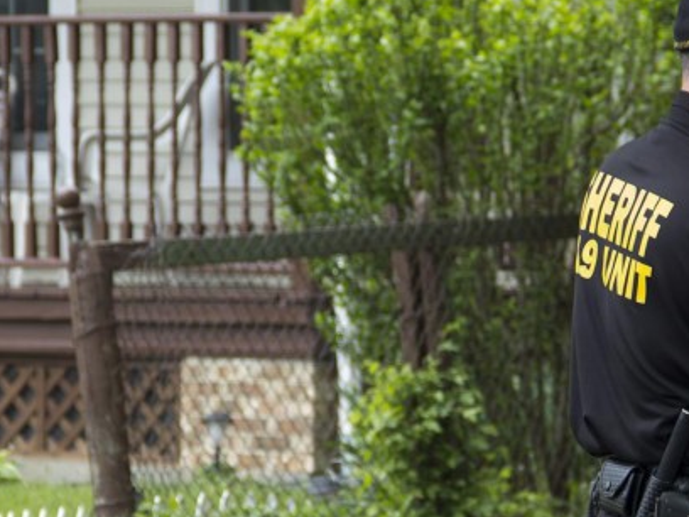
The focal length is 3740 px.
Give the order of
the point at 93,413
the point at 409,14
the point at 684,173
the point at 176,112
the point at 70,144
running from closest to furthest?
the point at 684,173, the point at 93,413, the point at 409,14, the point at 176,112, the point at 70,144

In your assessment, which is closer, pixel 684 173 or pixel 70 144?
pixel 684 173

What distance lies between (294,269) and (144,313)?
5.67 m

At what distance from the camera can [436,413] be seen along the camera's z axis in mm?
15152

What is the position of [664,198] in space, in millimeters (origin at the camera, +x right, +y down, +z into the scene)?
(569, -107, 6635)

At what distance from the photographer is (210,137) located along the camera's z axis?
77.2 ft

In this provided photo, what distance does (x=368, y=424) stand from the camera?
15.2 metres

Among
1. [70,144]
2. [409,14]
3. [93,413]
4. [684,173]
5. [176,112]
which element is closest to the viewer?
[684,173]

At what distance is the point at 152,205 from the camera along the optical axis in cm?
1895

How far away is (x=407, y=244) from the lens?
603 inches

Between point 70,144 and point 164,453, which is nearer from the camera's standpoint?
point 164,453

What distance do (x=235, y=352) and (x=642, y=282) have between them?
11.5m

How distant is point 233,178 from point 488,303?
7.43m

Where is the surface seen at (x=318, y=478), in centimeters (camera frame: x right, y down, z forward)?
(-11, 94, 1598)

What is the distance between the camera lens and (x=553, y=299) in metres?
16.6

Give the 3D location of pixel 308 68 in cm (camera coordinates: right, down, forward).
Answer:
(-16, -83, 1631)

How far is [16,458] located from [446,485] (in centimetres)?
680

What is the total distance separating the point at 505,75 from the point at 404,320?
1.29 metres

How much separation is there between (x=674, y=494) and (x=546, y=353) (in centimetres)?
985

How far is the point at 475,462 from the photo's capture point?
15458mm

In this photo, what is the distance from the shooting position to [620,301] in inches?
267

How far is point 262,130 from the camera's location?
16762 mm
